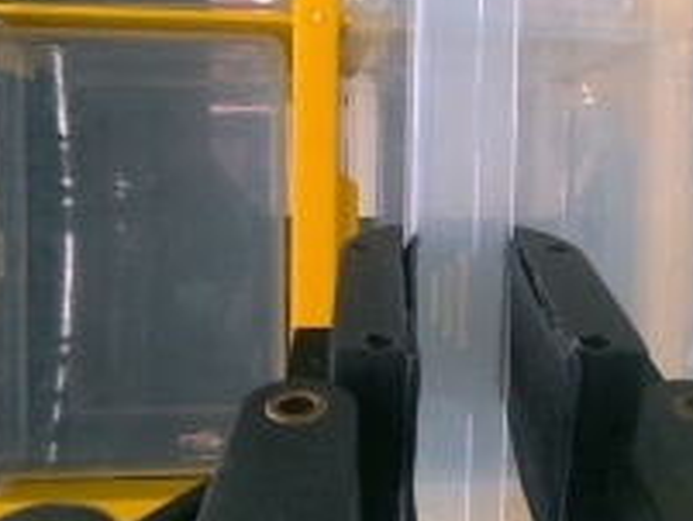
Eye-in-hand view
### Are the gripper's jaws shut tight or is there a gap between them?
The gripper is partly open, with a gap between its jaws.

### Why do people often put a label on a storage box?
To know what's inside.

### Who's farther from the camera here, the spot at x=463, y=181 or the point at x=305, y=153?
the point at x=305, y=153

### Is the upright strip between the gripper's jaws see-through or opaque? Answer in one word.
See-through

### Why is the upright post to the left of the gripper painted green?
It's yellow, not green.

